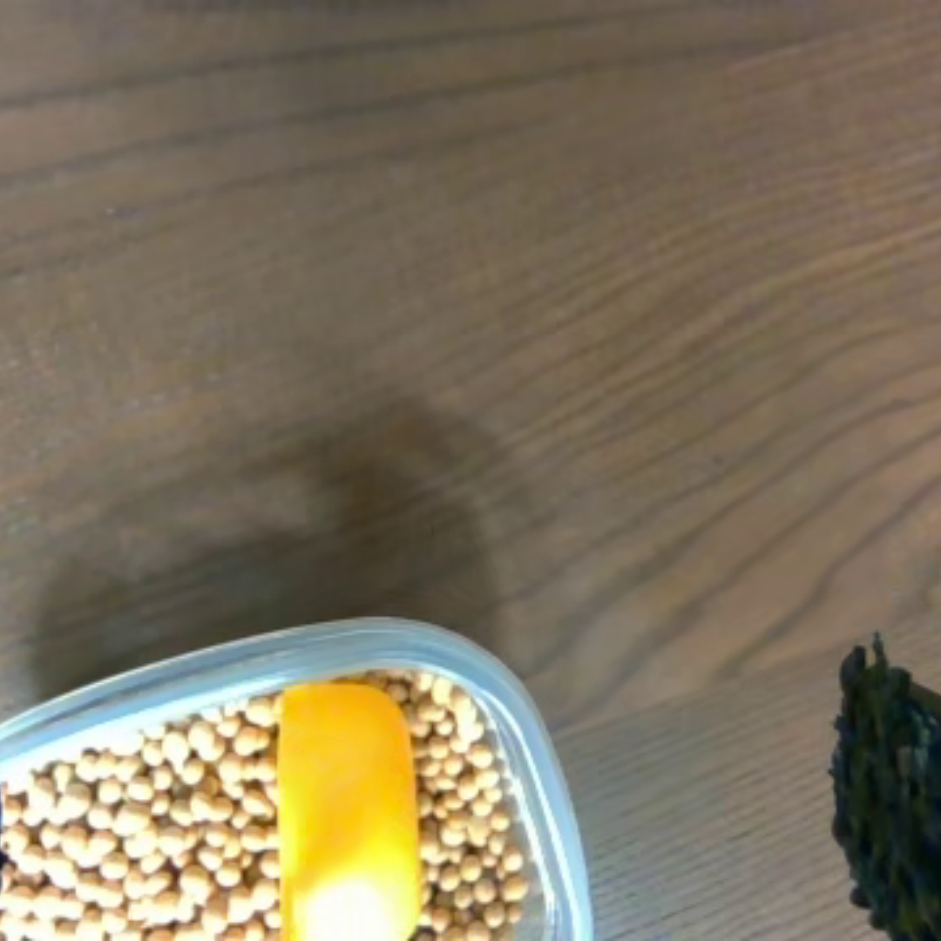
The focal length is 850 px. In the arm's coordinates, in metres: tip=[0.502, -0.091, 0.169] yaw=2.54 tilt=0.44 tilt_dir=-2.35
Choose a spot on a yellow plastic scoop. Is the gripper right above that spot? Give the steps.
Yellow plastic scoop: pixel (351, 884)
Spot straight below the gripper: (335, 577)
Gap right in the image ≈ 0.002 m
Gap up in the image ≈ -0.054 m
Image right, in the arm's axes = (cos(yaw), sin(yaw)) = (cos(2.54), sin(2.54)) = (-0.824, 0.566)
Image up, in the arm's axes = (-sin(yaw), cos(yaw)) = (-0.566, -0.824)
Move = gap right · image right + gap up · image up = 0.002 · (-0.824, 0.566) + (-0.054) · (-0.566, -0.824) = (0.029, 0.046) m
Goal = tip + move = (0.502, -0.091) + (0.029, 0.046) = (0.531, -0.045) m
Length of the move = √(0.029² + 0.046²) = 0.054 m
Lined up (within 0.02 m)? 0.054 ≥ 0.02, so no
